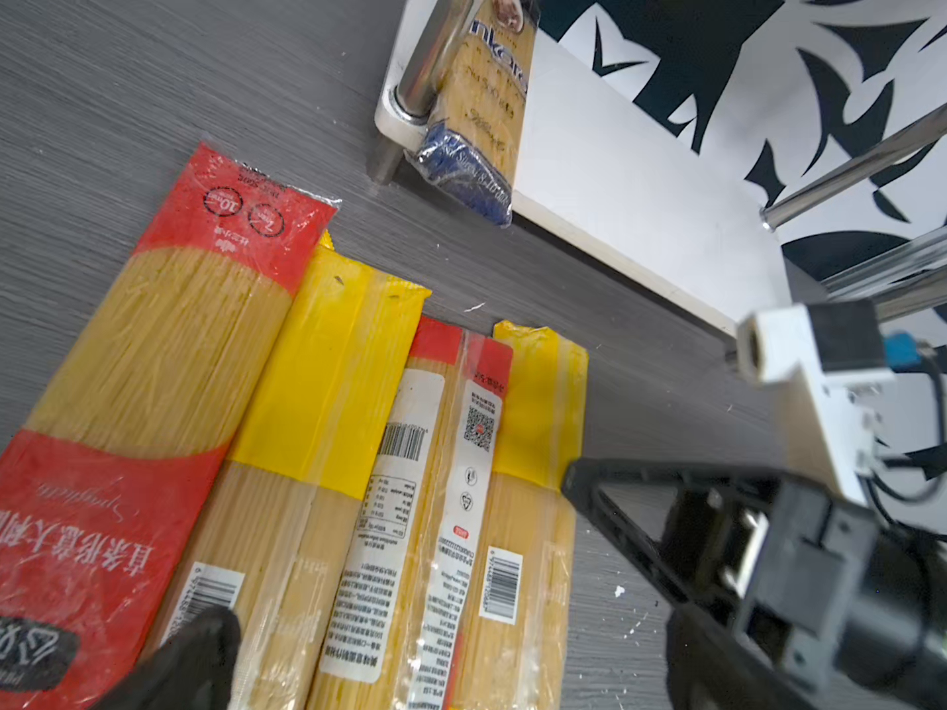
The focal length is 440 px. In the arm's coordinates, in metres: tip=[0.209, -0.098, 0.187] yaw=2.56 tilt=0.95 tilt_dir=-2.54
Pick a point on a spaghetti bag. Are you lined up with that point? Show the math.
Spaghetti bag: at (20, 627)
Going straight down, the gripper lands at: (293, 605)
Gap right in the image: about -0.100 m
Gap up in the image: about -0.005 m
Image right, in the arm's axes = (cos(yaw), sin(yaw)) = (cos(2.56), sin(2.56)) = (-0.836, 0.549)
Image up, in the arm's axes = (-sin(yaw), cos(yaw)) = (-0.549, -0.836)
Move = gap right * image right + gap up * image up = -0.100 * (-0.836, 0.549) + (-0.005) * (-0.549, -0.836) = (0.086, -0.051) m
Target = tip + move = (0.209, -0.098) + (0.086, -0.051) = (0.295, -0.149) m
Length of the move = sqrt(0.086^2 + (-0.051)^2) = 0.100 m
Lined up (within 0.02 m)? 0.100 >= 0.02, so no
